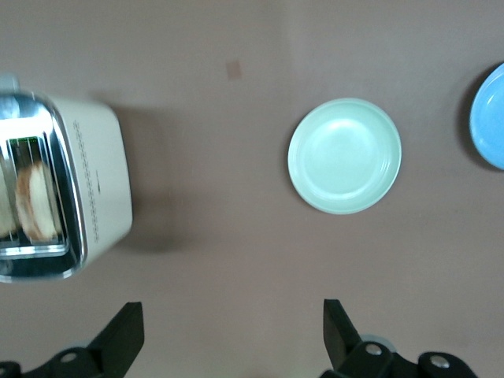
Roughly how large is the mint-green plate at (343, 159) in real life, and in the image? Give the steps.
True size ~ 20.3 cm
Opposite edges: (344, 98), (344, 213)
Apparent size = 213 - 98 = 115 px
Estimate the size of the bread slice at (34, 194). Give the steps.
True size ~ 9.7 cm
Opposite edges: (29, 166), (43, 240)
Apparent size = sqrt((43 - 29)**2 + (240 - 166)**2) = 75 px
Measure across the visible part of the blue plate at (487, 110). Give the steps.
True size ~ 14.1 cm
Opposite edges: (486, 78), (486, 161)
Apparent size = 161 - 78 = 83 px
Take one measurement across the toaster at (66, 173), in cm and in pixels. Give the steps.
True size ~ 24.4 cm
Opposite edges: (66, 98), (66, 277)
Apparent size = 277 - 98 = 179 px
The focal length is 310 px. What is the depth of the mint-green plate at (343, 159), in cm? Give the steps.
Distance = focal length * true size / apparent size = 310 * 20.3 / 115 = 54.7 cm
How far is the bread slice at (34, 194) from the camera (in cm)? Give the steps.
Distance = focal length * true size / apparent size = 310 * 9.7 / 75 = 40.1 cm
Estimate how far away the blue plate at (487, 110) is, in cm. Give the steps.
Distance = focal length * true size / apparent size = 310 * 14.1 / 83 = 52.7 cm
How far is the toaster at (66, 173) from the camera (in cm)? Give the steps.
Distance = focal length * true size / apparent size = 310 * 24.4 / 179 = 42.3 cm
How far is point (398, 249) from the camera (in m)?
0.59
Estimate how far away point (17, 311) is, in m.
0.62
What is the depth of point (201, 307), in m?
0.62
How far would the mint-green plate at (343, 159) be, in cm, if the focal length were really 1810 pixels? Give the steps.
Distance = focal length * true size / apparent size = 1810 * 20.3 / 115 = 319.5 cm
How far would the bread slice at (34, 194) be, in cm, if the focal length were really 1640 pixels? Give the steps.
Distance = focal length * true size / apparent size = 1640 * 9.7 / 75 = 212.1 cm
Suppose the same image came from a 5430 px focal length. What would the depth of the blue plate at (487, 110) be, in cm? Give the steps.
Distance = focal length * true size / apparent size = 5430 * 14.1 / 83 = 922.4 cm
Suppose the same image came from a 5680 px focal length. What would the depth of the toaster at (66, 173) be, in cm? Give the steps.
Distance = focal length * true size / apparent size = 5680 * 24.4 / 179 = 774.3 cm
